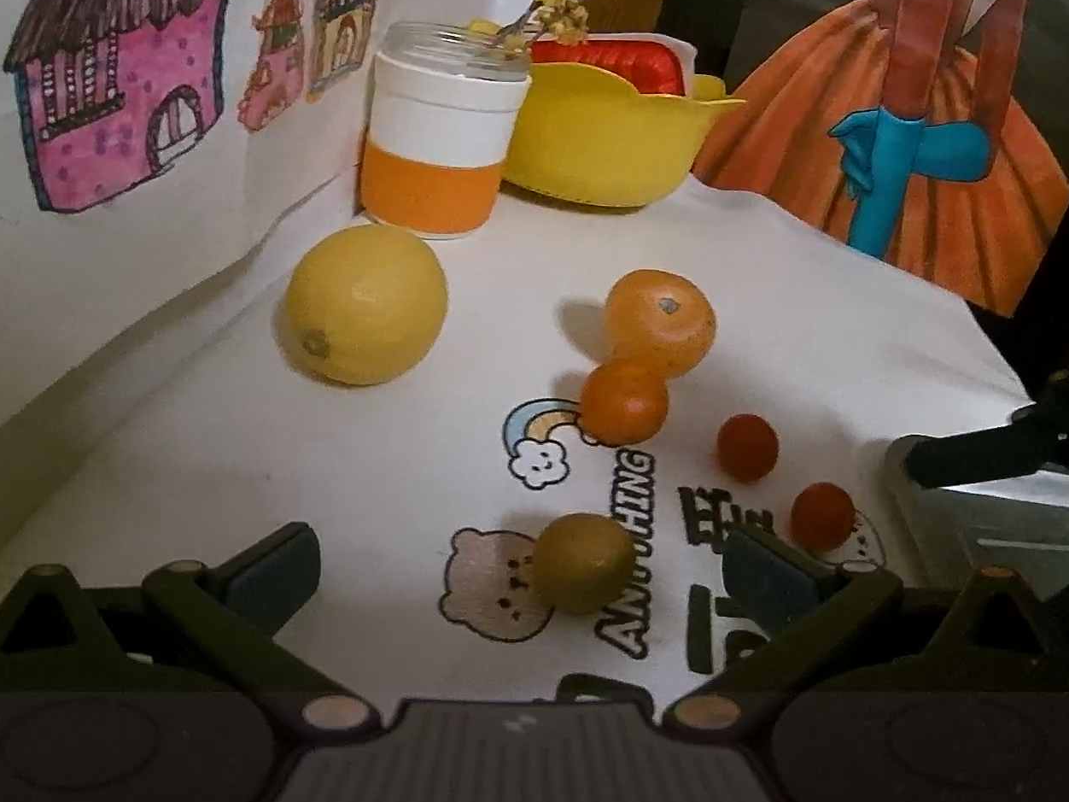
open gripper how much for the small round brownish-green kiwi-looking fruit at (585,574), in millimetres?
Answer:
28 mm
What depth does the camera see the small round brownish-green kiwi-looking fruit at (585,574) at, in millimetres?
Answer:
156 mm
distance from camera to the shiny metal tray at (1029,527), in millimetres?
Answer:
231 mm
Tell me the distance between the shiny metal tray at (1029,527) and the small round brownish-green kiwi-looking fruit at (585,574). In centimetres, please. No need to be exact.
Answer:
25 cm
